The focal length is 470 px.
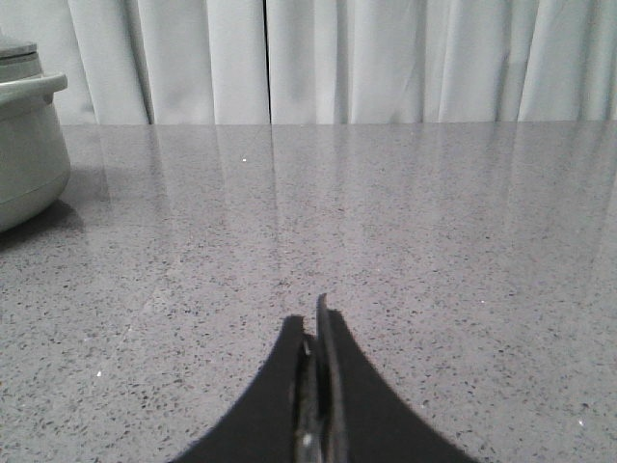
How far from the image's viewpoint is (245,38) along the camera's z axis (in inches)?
27.99

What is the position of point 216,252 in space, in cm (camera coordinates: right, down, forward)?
(-6.8, 2.4, 36.1)

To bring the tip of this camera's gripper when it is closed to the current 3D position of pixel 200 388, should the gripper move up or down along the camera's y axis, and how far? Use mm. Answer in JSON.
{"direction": "down", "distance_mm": 50}

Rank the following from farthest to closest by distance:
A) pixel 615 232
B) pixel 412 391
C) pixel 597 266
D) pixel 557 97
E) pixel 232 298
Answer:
pixel 557 97, pixel 615 232, pixel 597 266, pixel 232 298, pixel 412 391

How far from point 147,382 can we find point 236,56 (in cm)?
58.9

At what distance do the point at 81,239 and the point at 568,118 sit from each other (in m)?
0.71

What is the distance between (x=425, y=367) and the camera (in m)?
0.24

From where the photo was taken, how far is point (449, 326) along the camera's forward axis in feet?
0.89

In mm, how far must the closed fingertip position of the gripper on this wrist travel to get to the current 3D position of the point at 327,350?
24

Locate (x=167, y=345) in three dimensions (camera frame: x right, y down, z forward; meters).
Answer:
(-0.076, 0.069, 0.262)

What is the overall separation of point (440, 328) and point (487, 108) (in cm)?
56.6

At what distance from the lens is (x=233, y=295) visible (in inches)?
12.03

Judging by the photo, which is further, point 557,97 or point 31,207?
point 557,97

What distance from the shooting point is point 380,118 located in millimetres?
757

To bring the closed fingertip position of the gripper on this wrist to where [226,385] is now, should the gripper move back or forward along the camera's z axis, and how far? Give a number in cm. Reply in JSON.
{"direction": "forward", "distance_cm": 11.6}

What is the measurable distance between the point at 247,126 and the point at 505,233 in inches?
18.92

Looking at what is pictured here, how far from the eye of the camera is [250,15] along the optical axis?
27.40 inches

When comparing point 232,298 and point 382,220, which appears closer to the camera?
point 232,298

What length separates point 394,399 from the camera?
0.251 feet

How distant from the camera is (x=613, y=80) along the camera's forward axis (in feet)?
2.34

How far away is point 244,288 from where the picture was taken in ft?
1.03

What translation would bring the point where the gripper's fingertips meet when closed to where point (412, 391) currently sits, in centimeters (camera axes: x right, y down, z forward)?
(4.8, 4.9, 11.0)

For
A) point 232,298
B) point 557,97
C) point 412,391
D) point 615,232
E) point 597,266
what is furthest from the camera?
point 557,97

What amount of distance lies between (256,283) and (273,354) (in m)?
0.23

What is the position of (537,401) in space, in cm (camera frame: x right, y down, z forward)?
(10.6, 8.3, 21.9)

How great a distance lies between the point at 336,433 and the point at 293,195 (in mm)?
405

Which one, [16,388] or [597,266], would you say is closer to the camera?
[16,388]
